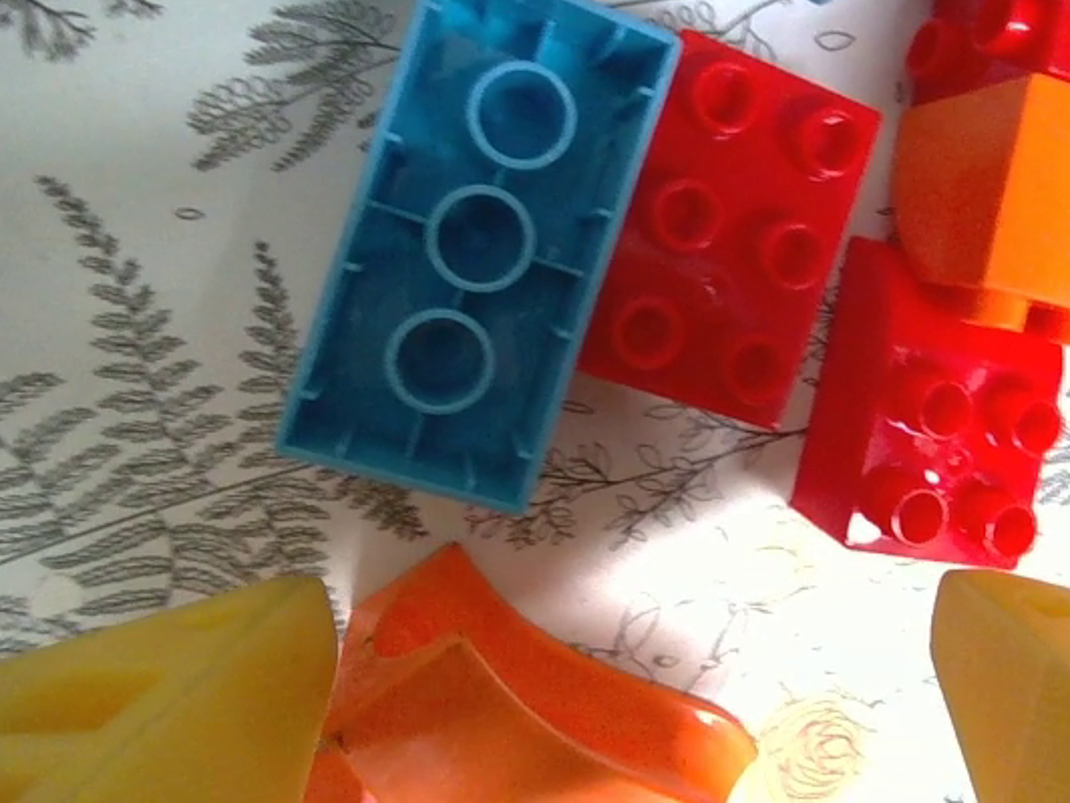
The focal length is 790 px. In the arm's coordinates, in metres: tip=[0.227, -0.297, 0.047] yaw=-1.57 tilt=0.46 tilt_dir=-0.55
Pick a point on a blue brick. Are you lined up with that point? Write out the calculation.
Blue brick: pixel (527, 93)
Going straight down, the gripper lands at: (584, 523)
Offset right in the picture ≈ -0.010 m
Offset up in the picture ≈ 0.063 m
Picture right, in the arm's axes = (cos(yaw), sin(yaw)) = (cos(-1.57), sin(-1.57)) = (0.001, -1.000)
Picture up, in the arm's axes = (-sin(yaw), cos(yaw)) = (1.000, 0.001)
Move = offset right · picture right + offset up · picture up = -0.010 · (0.001, -1.000) + 0.063 · (1.000, 0.001) = (0.063, 0.010) m
Goal = tip + move = (0.227, -0.297) + (0.063, 0.010) = (0.290, -0.287) m
Distance to move = √(0.063² + 0.010²) = 0.064 m
Lined up (within 0.02 m)? 0.064 ≥ 0.02, so no
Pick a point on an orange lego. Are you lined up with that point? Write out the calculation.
Orange lego: pixel (1046, 198)
Going straight down, the gripper lands at: (584, 523)
Offset right in the picture ≈ 0.057 m
Offset up in the picture ≈ 0.049 m
Picture right, in the arm's axes = (cos(yaw), sin(yaw)) = (cos(-1.57), sin(-1.57)) = (0.001, -1.000)
Picture up, in the arm's axes = (-sin(yaw), cos(yaw)) = (1.000, 0.001)
Move = offset right · picture right + offset up · picture up = 0.057 · (0.001, -1.000) + 0.049 · (1.000, 0.001) = (0.049, -0.057) m
Goal = tip + move = (0.227, -0.297) + (0.049, -0.057) = (0.276, -0.354) m
Distance to move = √(0.049² + (-0.057)²) = 0.075 m
Lined up (within 0.02 m)? 0.075 ≥ 0.02, so no
